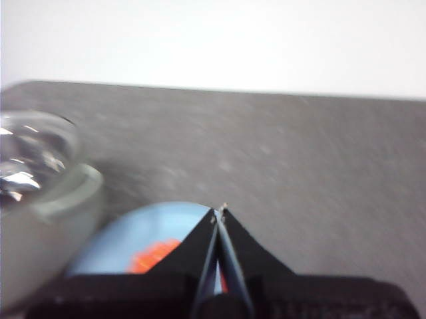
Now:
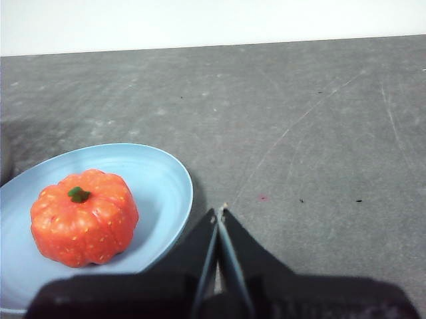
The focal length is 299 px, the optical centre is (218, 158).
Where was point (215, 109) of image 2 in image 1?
[275, 171]
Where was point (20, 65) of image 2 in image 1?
[105, 96]
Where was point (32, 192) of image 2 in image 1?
[121, 240]
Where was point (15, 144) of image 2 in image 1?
[103, 185]
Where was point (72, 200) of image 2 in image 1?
hidden
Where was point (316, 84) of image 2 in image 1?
[376, 154]
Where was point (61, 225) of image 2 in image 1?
hidden
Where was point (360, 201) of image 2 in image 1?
hidden
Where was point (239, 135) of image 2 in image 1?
[297, 205]
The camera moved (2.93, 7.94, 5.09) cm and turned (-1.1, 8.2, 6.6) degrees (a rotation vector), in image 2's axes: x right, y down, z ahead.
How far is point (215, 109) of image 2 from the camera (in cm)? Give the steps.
In image 1: (275, 171)
Lens distortion: small
Corrected for the turn = (275, 171) rotated by (1.1, -8.2, -6.6) degrees = (232, 161)
Shift in y = 161 - 109 = 52 px
Pixels from centre = 161 - 158 = 3 px
Depth = (focal length × move down - pixels from centre × move ahead) / shift = (299 × 7.94 - 3 × 5.09) / 52 = (2374.06 - 15.27) / 52 = 2358.79 / 52 = 45.4 cm
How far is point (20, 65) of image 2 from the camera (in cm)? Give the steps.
In image 1: (105, 96)
Lens distortion: small
Corrected for the turn = (105, 96) rotated by (1.1, -8.2, -6.6) degrees = (45, 102)
Shift in y = 102 - 65 = 37 px
Pixels from centre = 102 - 158 = -56 px
Depth = (focal length × move down - pixels from centre × move ahead) / shift = (299 × 7.94 - (-56) × 5.09) / 37 = (2374.06 - (-285.04)) / 37 = 2659.1 / 37 = 71.9 cm
